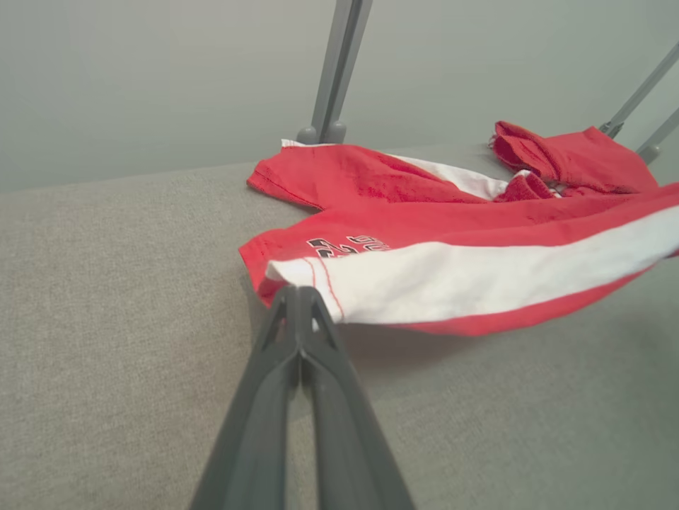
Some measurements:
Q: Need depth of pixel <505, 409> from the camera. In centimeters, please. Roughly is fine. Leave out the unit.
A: 25
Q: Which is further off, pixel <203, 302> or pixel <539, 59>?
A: pixel <539, 59>
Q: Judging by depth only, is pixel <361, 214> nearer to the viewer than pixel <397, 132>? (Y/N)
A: Y
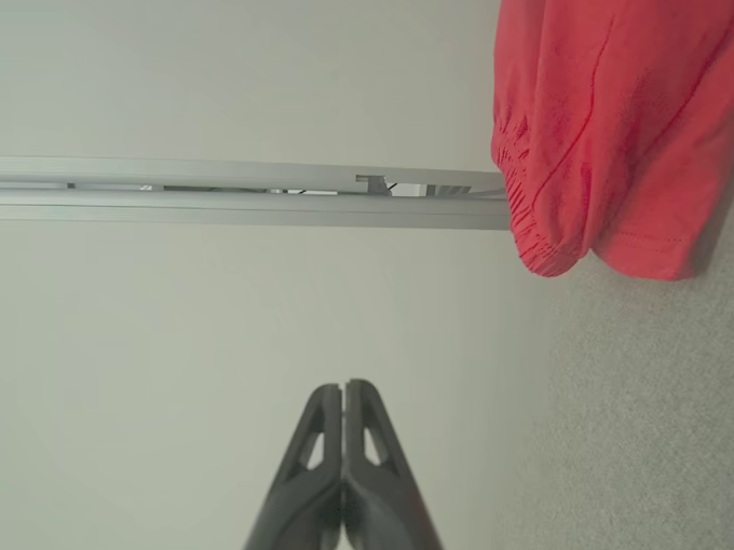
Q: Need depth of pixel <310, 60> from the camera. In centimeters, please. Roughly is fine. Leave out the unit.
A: 55
